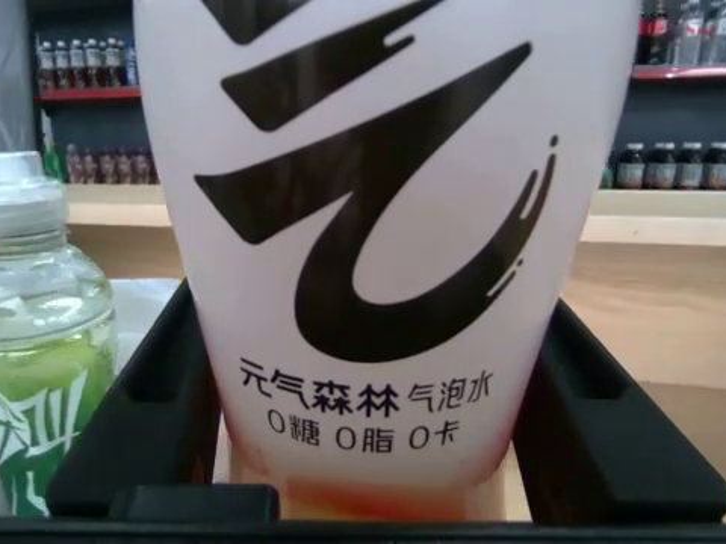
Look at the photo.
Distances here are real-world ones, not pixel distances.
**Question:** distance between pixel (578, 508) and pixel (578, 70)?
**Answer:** 6.0 cm

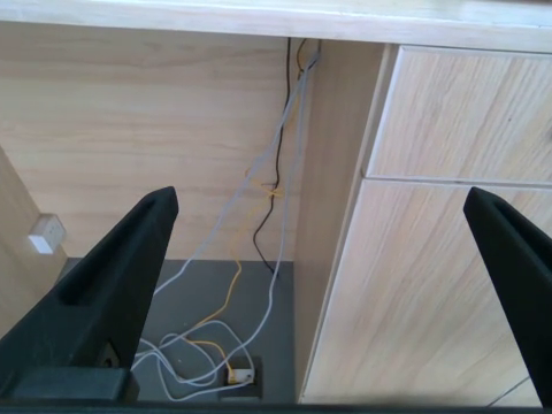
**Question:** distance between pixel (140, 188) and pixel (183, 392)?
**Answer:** 55.0 cm

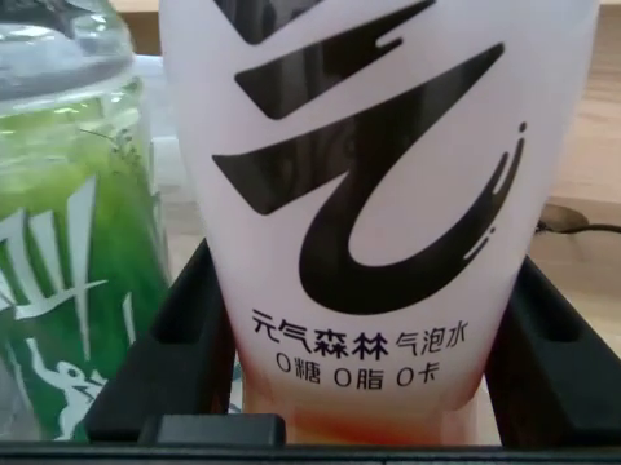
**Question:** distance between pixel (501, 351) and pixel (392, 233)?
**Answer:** 4.7 cm

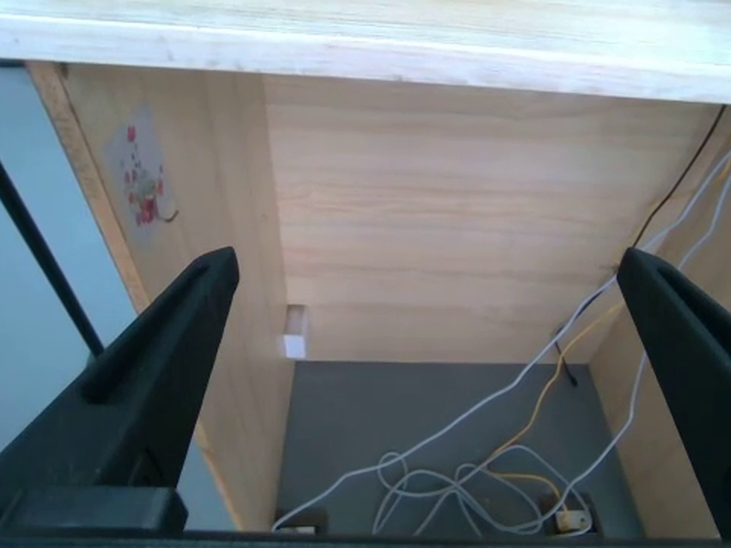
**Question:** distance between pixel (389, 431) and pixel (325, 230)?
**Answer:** 47.4 cm

